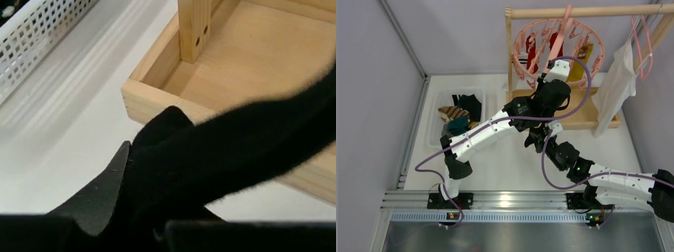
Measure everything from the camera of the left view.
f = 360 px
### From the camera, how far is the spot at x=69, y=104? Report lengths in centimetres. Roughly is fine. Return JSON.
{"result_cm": 40}

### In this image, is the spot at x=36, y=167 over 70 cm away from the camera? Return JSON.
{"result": false}

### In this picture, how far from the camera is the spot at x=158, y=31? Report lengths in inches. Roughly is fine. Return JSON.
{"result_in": 18}

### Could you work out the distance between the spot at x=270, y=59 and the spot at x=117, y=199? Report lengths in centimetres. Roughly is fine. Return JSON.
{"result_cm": 35}

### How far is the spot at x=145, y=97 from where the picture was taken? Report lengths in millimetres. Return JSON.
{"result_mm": 333}

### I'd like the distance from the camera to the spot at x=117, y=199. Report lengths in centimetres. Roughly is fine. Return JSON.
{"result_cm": 9}

